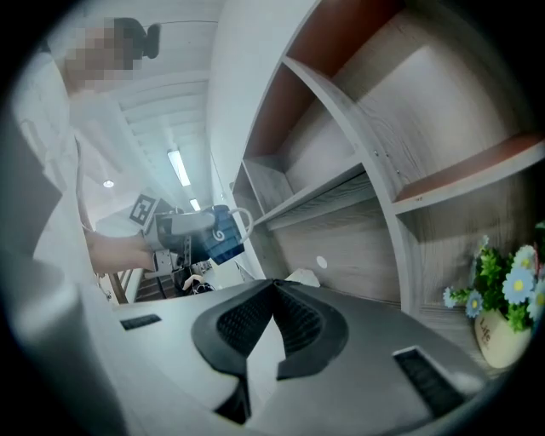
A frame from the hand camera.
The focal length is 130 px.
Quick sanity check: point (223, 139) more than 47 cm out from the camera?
yes
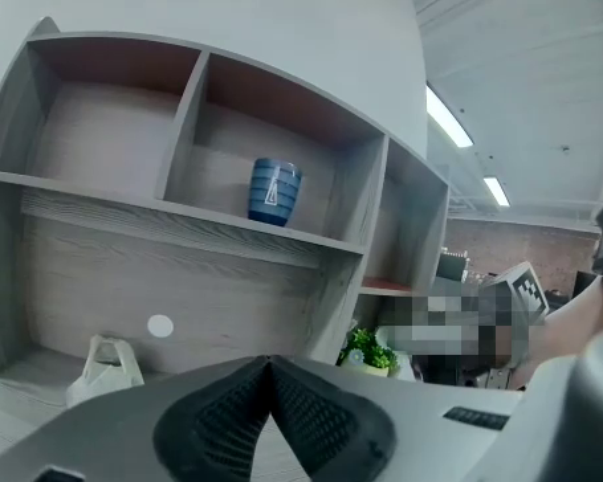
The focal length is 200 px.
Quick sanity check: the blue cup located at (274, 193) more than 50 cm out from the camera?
no
